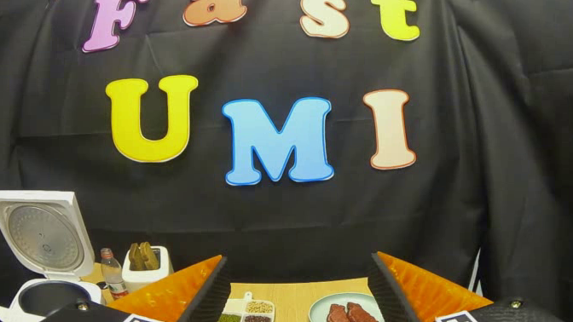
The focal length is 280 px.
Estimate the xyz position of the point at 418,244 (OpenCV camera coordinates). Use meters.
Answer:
(0.480, 0.361, 0.892)

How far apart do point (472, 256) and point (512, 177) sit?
0.381 m

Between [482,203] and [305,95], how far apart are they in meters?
0.807

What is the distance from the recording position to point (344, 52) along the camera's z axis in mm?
907

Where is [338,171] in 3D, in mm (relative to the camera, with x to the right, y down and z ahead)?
(169, 41, 893)

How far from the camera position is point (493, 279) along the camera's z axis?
2.300 feet

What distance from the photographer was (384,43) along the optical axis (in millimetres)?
926

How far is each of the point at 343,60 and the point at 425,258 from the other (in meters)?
0.881

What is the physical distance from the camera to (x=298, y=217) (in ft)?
2.889

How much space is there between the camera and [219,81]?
33.78 inches

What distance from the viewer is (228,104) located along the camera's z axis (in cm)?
86.0

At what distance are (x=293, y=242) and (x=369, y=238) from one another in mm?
260

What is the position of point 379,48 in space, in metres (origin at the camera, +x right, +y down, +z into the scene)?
(0.354, -0.484, 0.923)

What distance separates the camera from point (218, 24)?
2.815 ft

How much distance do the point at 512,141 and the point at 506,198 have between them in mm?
234

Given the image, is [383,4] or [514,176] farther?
[383,4]

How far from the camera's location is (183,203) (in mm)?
846

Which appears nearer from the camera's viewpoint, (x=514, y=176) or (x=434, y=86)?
(x=514, y=176)

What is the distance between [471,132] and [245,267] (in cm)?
100.6

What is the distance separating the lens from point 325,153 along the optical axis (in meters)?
0.891

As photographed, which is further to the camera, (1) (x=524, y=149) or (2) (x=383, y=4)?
(2) (x=383, y=4)
